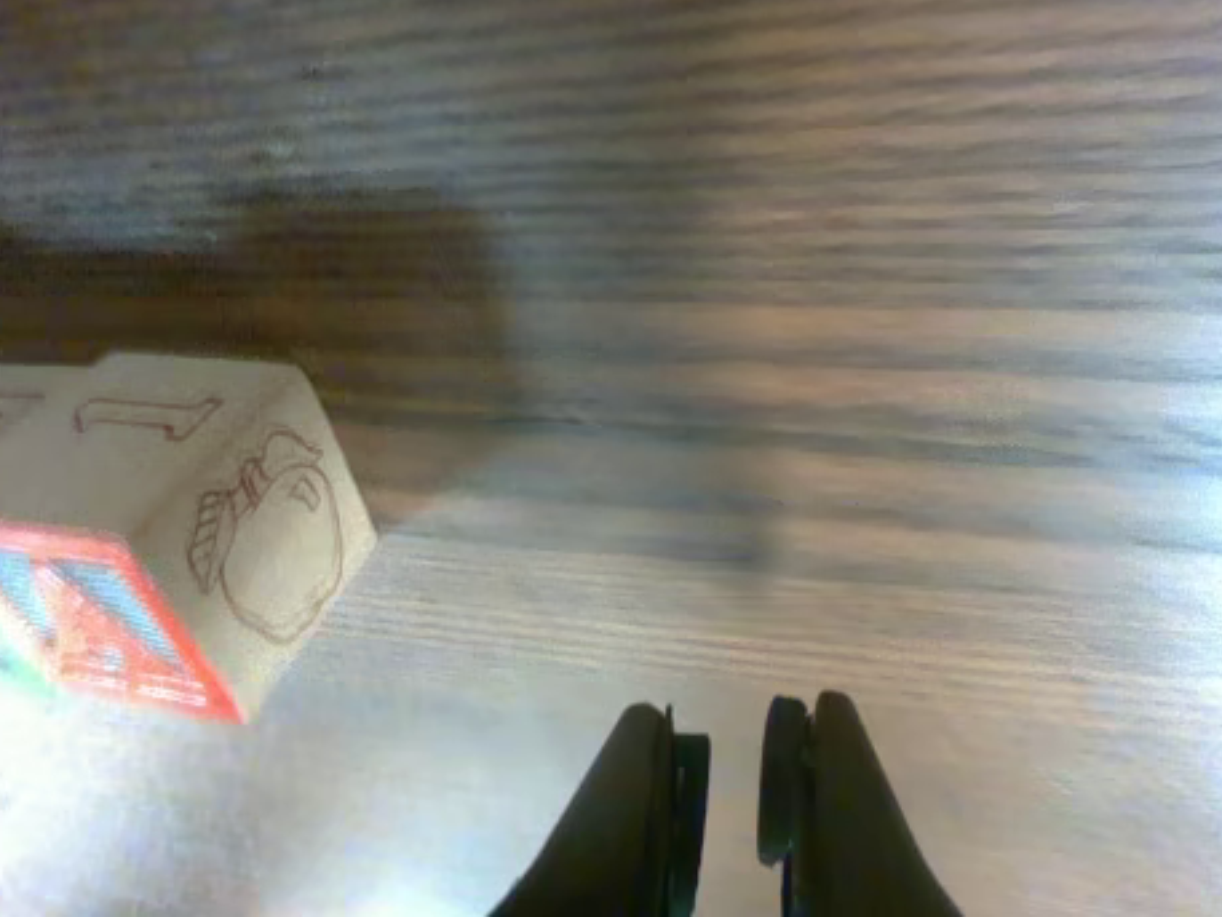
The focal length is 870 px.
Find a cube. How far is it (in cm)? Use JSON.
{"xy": [156, 519], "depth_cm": 8.5}
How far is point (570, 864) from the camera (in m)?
0.06
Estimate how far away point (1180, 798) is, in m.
0.11
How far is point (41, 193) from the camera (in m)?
0.10
